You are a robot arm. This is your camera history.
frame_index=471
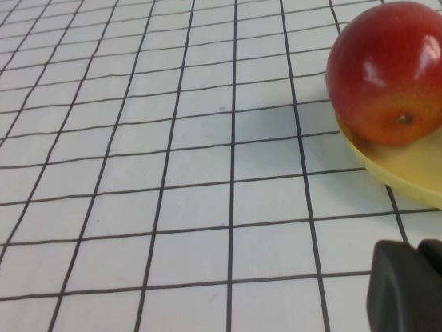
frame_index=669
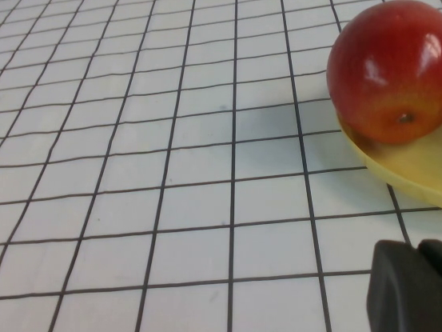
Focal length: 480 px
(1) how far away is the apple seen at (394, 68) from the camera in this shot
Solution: Around 27.0 centimeters.
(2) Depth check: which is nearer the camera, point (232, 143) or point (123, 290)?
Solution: Point (123, 290).
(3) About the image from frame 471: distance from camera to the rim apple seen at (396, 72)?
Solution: Around 27.0 centimeters.
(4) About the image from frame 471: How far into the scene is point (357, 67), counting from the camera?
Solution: Around 28.1 centimeters.
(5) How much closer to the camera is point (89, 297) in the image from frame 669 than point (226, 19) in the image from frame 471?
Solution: 23.7 centimeters.
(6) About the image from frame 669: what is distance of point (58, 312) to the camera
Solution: Around 27.0 centimeters.
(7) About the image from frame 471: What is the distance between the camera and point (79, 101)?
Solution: Around 43.7 centimeters.
